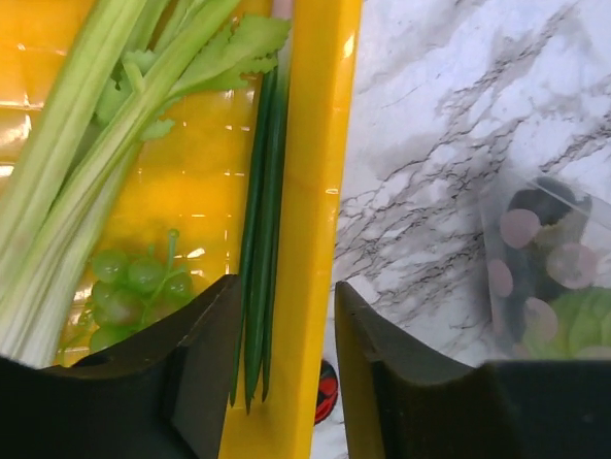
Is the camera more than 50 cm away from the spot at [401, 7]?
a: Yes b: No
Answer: b
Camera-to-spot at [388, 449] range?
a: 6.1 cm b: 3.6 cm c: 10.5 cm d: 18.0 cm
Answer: a
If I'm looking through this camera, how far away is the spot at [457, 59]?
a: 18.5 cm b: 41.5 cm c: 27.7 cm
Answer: c
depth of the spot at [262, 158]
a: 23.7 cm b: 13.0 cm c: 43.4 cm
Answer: a
